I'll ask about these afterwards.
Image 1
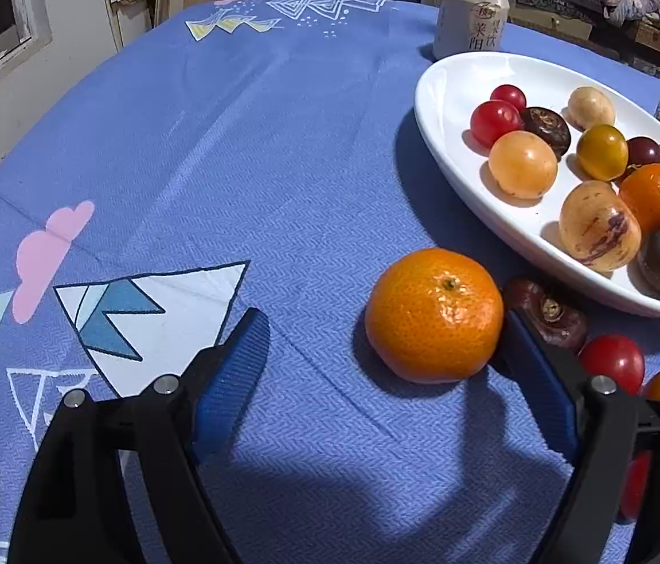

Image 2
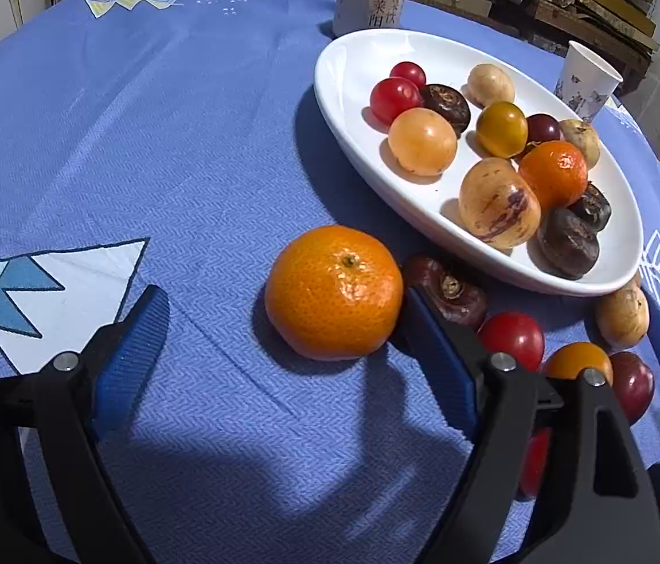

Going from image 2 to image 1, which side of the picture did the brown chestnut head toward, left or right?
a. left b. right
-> b
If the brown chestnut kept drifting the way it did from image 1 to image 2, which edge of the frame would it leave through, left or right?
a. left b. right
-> a
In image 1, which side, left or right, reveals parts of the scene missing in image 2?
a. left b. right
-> a
